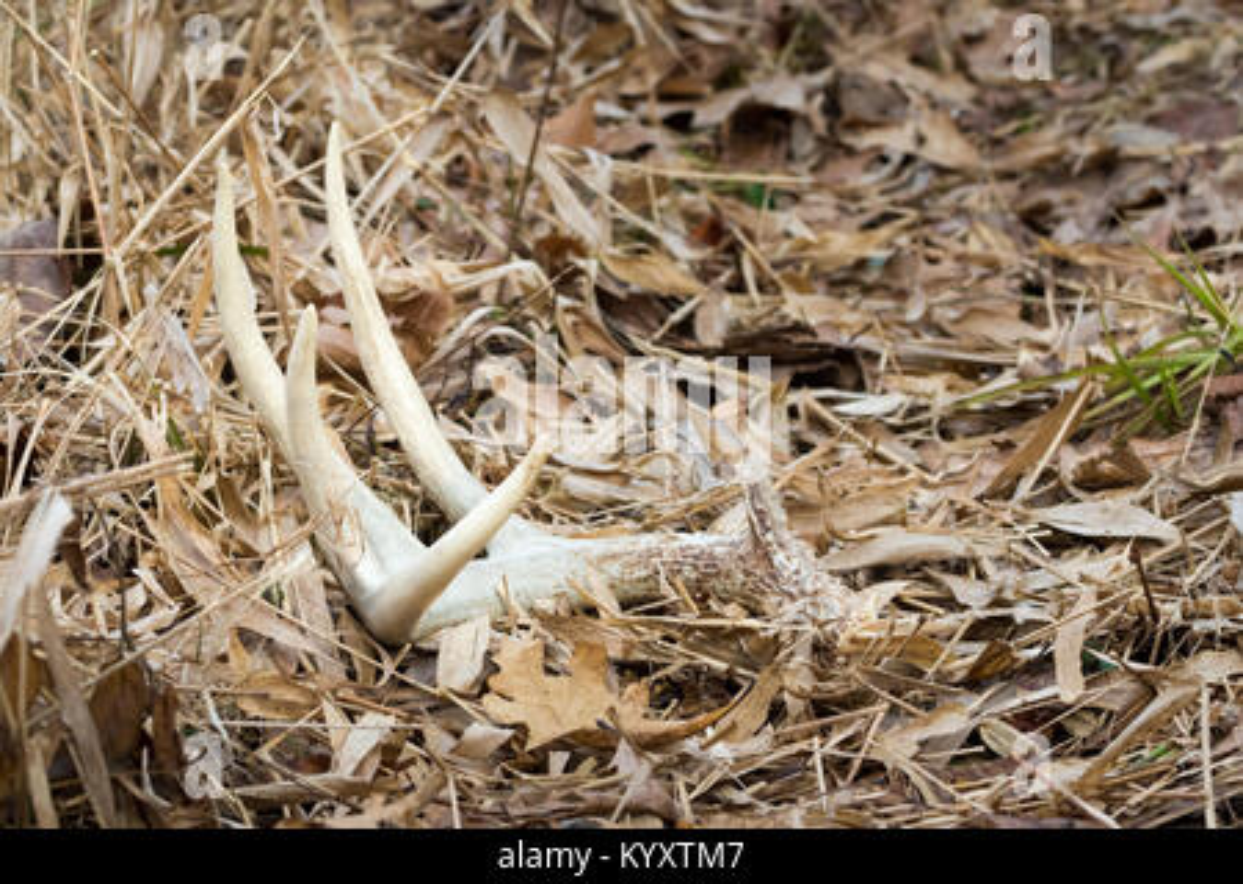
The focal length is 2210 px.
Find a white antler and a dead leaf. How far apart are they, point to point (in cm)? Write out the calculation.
White antler: at (479, 517), depth: about 104.6 cm
Dead leaf: at (575, 700), depth: about 104.3 cm
Offset in the image plane: about 9.8 cm
Depth offset = 104.6 - 104.3 = 0.3 cm
Distance = sqrt(offset in the image plane^2 + depth offset^2) = sqrt(9.8^2 + 0.3^2) = 9.8 cm
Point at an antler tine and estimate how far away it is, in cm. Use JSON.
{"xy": [396, 371], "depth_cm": 116.5}
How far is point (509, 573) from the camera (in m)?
1.127
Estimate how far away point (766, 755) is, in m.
1.054
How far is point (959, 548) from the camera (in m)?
1.199
